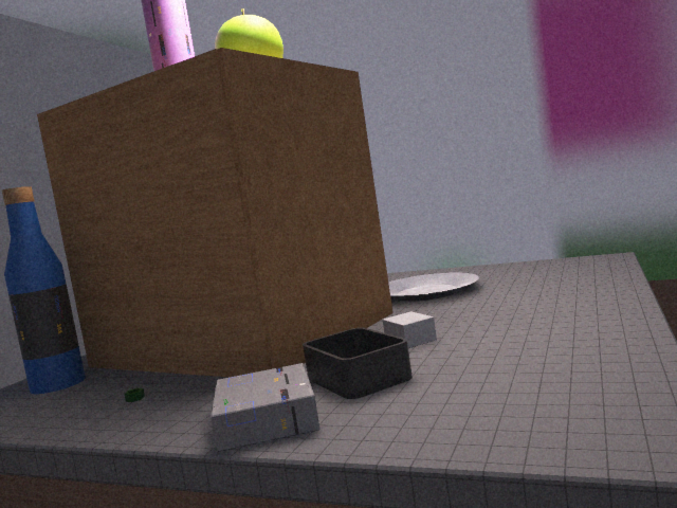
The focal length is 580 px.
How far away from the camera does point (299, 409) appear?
42.7 cm

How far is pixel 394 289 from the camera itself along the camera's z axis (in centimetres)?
90.3

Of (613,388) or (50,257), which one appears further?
(50,257)

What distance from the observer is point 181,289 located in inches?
24.32

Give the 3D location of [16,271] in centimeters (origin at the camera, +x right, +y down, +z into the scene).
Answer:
(-35.4, 1.9, 63.3)

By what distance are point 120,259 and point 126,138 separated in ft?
0.460

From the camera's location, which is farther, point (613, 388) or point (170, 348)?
point (170, 348)

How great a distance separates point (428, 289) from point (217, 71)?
1.587 feet

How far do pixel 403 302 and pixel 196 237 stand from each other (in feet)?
1.171

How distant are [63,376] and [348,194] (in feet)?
1.279

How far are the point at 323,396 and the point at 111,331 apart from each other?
1.075 ft

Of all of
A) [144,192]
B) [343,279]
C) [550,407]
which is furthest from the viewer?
[343,279]

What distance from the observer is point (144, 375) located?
0.660m

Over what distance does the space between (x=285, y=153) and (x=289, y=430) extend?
296 millimetres

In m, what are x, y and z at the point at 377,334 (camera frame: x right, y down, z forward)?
(0.037, 0.078, 0.554)

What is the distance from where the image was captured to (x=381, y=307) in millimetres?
754

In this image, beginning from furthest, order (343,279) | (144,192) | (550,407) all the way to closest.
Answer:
(343,279) → (144,192) → (550,407)

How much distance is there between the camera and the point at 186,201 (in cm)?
59.0

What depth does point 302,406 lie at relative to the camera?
427 mm

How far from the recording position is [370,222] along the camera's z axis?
29.35 inches

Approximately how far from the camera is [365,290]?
2.372 ft

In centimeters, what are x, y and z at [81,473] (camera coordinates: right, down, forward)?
(-21.0, 17.9, 47.1)
